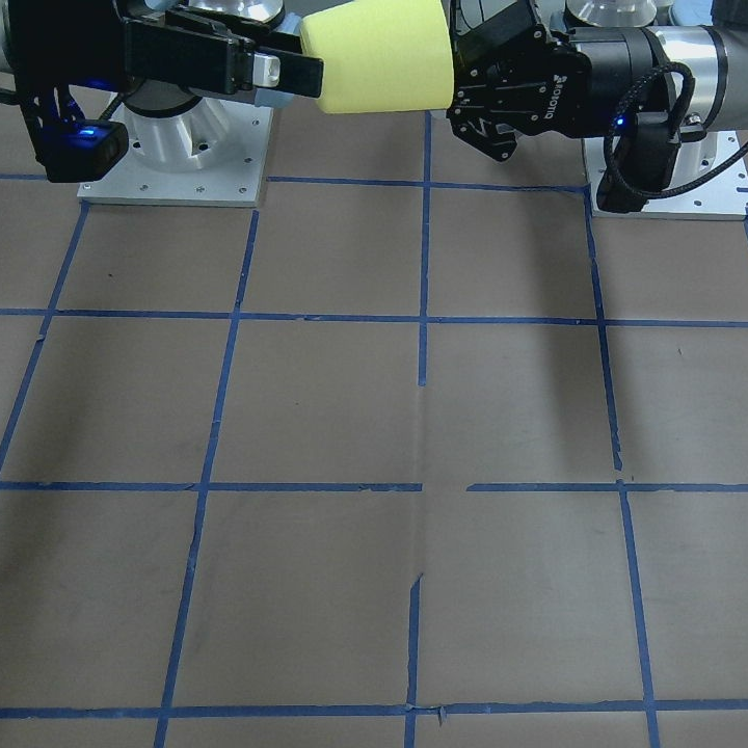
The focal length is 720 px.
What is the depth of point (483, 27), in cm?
47.5
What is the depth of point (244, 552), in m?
0.804
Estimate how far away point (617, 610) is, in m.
0.793
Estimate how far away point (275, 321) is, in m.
0.957
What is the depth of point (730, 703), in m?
0.748
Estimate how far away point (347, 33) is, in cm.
43.3
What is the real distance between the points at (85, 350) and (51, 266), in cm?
15.6
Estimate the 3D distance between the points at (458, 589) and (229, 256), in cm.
55.7
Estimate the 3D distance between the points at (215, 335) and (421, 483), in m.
0.341
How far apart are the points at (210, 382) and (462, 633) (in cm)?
43.8
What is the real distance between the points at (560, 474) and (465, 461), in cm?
11.4
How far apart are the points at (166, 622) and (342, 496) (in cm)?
22.3
